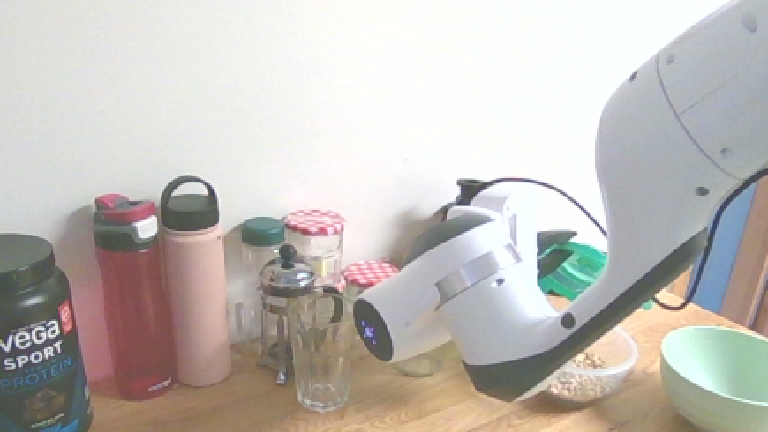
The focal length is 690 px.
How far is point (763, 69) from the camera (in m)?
0.402
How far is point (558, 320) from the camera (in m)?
0.584
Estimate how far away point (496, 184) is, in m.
0.786
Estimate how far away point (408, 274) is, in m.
0.652
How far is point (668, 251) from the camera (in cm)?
49.7
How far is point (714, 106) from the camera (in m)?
0.423
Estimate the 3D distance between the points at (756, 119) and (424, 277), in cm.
30.8
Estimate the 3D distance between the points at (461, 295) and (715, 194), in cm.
23.2
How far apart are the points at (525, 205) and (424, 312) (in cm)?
21.9
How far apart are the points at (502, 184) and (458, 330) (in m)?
0.225
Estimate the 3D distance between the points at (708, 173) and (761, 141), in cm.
3.6
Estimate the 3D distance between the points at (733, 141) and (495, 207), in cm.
34.1
